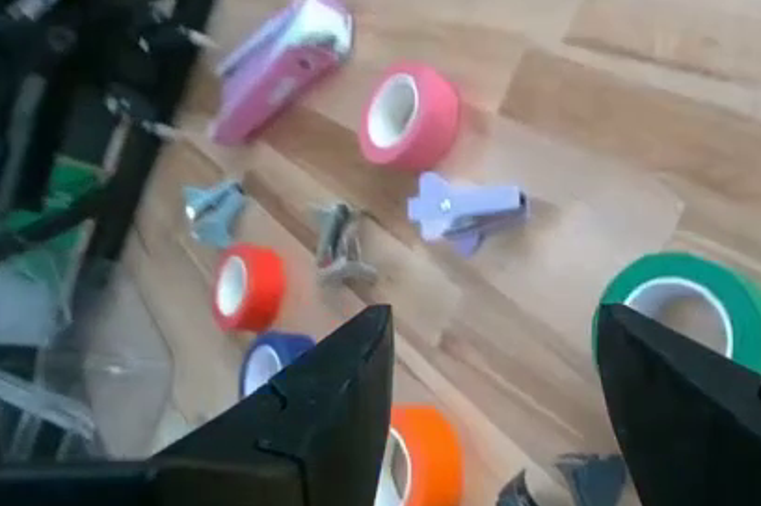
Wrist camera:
[request] If the camera pans steadily, which direction, right or left, keeps the green tape roll near column 665, row 278 in view the longest?
[reply] right
[request] Lowering the maximum range of a depth filter until one of the orange tape roll near column 252, row 278 or the green tape roll near column 665, row 278 is dropped, which goes first?
[reply] the orange tape roll
[request] Does nudging the orange tape roll near column 252, row 278 on its right side, as the camera sees it, move it closer or farther, relative to the green tape roll near column 665, row 278?
[reply] farther
